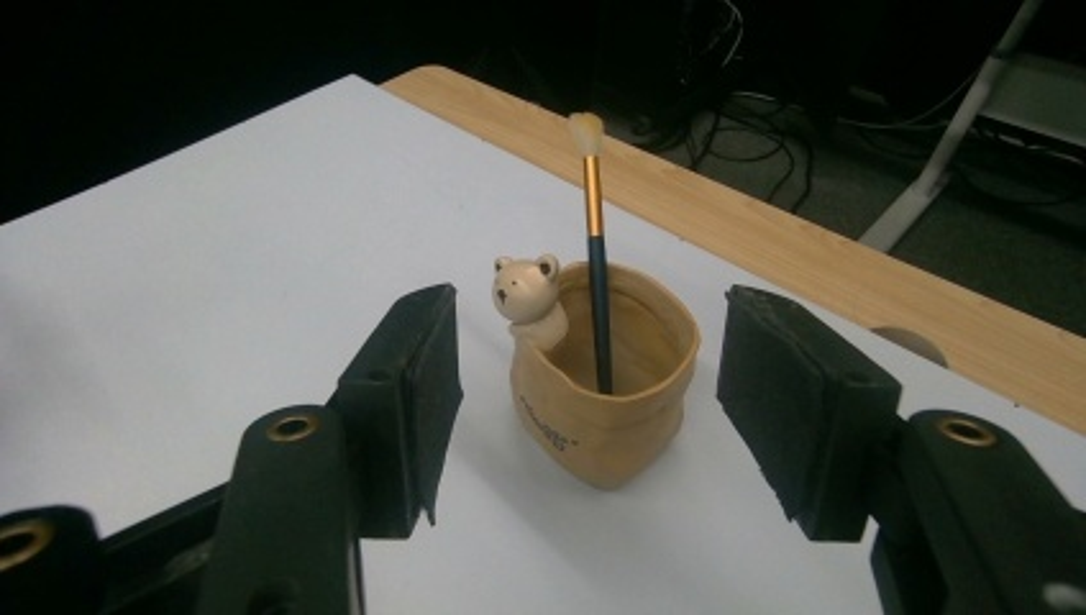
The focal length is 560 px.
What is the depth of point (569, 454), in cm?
24.6
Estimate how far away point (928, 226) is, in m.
1.419
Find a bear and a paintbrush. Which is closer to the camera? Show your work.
Bear: pixel (526, 278), depth ≈ 21.7 cm
Paintbrush: pixel (585, 124), depth ≈ 24.4 cm
Comparison: 21.7 < 24.4
Closer to the camera: bear
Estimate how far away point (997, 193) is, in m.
1.499
